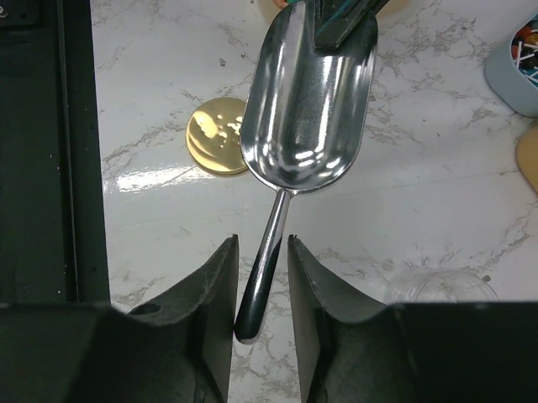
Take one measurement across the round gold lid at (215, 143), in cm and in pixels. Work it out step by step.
Real span ≈ 8.2 cm
Opposite edges: (215, 99), (216, 175)
Span in the image = sqrt((216 - 215)^2 + (175 - 99)^2) = 76 px
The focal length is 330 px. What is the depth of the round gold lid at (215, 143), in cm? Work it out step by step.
Distance = focal length * real span / span in the image = 330 * 8.2 / 76 = 35.6 cm
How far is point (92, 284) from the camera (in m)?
0.321
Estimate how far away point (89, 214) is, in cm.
33.2
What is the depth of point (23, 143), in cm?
33.5
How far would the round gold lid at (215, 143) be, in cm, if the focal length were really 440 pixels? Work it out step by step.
Distance = focal length * real span / span in the image = 440 * 8.2 / 76 = 47.5 cm
